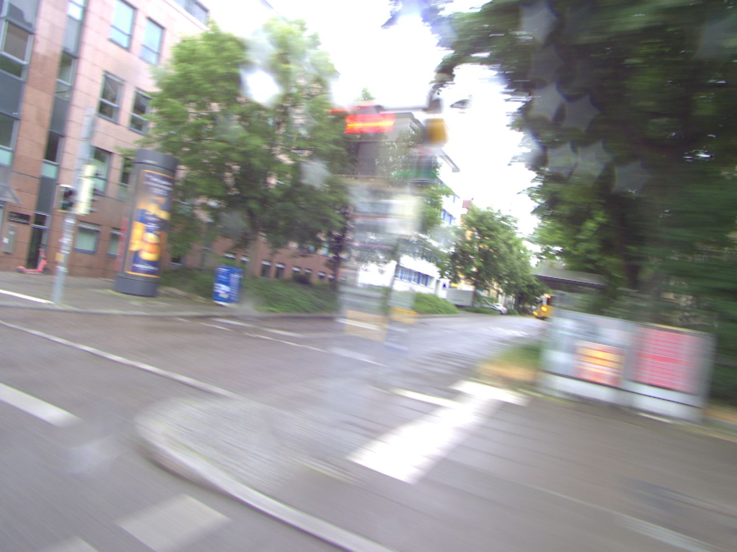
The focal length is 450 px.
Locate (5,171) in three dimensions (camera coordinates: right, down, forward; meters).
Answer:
(-14.16, -3.94, 17.58)

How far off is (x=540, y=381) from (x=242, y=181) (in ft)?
48.6

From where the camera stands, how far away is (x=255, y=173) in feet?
59.4

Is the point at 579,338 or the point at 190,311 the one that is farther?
the point at 190,311

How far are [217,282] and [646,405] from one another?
1426 cm

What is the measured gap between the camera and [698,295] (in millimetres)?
7183

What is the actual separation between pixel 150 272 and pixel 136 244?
100cm

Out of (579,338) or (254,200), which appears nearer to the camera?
(579,338)

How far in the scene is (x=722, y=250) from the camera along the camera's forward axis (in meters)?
7.22

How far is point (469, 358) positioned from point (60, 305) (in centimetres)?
984

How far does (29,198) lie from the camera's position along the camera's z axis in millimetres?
18281

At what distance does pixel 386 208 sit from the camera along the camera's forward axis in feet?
12.5

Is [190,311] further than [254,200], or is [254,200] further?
[254,200]

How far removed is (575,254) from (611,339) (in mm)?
28371

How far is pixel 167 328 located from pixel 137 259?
21.9ft

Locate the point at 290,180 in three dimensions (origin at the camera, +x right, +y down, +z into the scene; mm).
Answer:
(-3541, -4146, 20510)

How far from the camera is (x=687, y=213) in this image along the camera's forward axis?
7434mm

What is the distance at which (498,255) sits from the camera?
52219 mm

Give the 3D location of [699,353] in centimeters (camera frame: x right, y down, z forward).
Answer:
(509, 116, 707)

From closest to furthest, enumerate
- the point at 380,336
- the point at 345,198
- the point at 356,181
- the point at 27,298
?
the point at 356,181
the point at 27,298
the point at 380,336
the point at 345,198

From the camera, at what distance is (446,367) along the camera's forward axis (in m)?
9.30

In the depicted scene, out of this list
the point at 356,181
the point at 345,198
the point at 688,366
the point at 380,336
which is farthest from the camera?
the point at 345,198

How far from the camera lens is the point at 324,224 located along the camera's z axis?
20138mm
